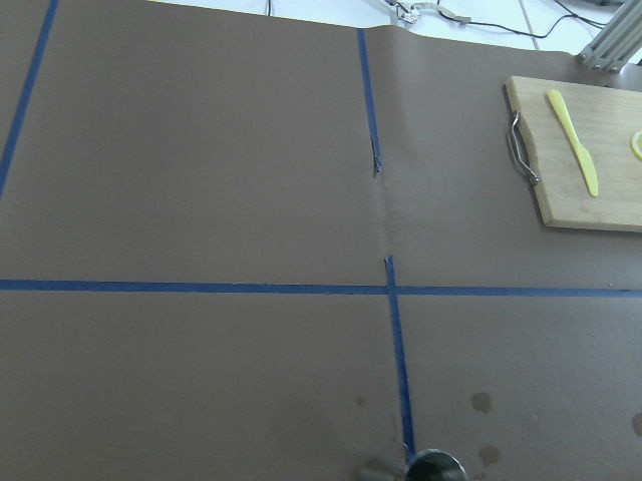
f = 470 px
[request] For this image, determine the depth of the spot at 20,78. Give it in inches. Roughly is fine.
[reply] 20 inches
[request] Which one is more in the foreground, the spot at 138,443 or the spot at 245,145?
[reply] the spot at 138,443
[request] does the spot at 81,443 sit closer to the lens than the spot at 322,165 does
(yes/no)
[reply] yes
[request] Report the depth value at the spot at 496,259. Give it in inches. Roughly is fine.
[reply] 22 inches
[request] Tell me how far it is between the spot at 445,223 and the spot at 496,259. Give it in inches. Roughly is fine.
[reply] 3 inches
